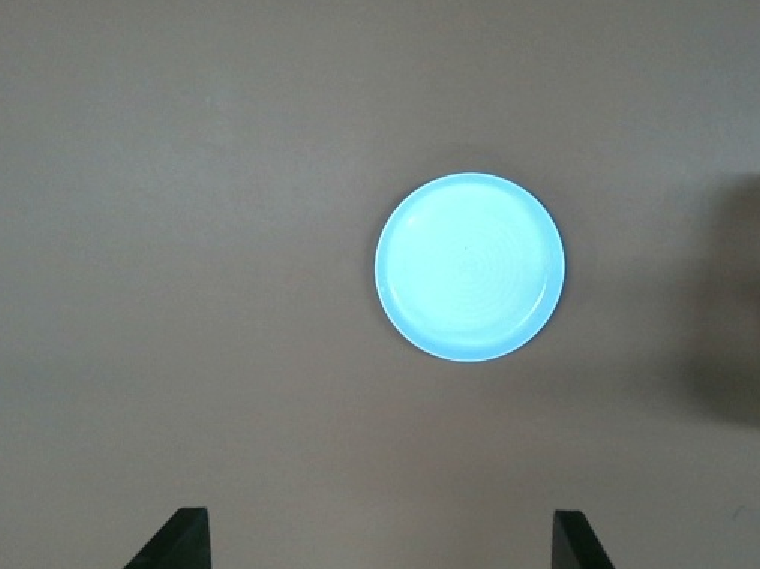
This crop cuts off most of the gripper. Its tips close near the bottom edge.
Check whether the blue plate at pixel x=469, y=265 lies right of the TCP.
yes
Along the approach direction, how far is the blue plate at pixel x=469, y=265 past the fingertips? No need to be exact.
0.43 m
